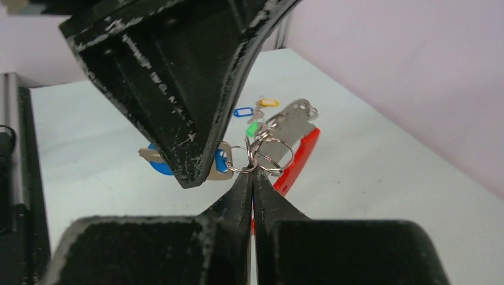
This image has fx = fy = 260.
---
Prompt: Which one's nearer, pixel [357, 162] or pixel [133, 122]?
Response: pixel [133, 122]

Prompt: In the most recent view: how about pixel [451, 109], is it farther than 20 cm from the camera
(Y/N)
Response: Y.

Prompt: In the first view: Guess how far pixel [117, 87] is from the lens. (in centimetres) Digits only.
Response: 10.5

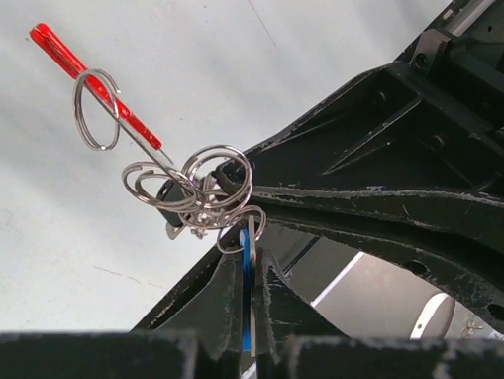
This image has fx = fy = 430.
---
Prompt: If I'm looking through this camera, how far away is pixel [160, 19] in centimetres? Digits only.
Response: 35.1

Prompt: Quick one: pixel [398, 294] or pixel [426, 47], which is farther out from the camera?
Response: pixel [398, 294]

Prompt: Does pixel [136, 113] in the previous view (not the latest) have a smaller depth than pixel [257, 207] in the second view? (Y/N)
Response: Y.

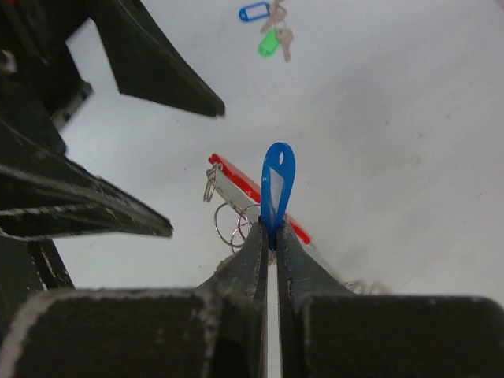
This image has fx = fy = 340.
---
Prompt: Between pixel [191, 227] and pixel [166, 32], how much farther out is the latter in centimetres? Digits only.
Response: 8.1

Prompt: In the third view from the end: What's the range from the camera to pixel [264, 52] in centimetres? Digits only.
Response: 80.6

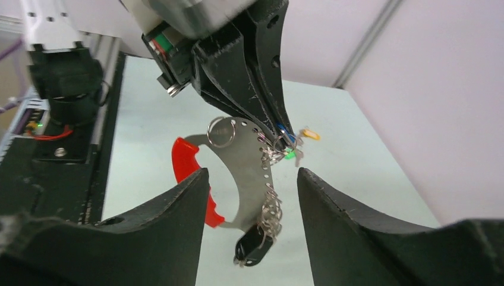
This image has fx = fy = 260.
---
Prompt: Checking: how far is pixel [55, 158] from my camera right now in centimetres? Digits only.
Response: 39.6

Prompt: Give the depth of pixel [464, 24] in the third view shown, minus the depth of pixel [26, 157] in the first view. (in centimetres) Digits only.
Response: 7.4

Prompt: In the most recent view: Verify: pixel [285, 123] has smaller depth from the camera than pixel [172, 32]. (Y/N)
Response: N.

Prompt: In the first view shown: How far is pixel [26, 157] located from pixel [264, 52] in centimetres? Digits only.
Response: 64.4

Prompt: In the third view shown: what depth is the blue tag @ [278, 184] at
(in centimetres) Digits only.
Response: 13.2

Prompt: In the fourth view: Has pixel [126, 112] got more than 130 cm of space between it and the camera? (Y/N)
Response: N.

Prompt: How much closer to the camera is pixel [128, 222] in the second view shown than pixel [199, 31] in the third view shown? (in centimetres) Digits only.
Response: 10.3

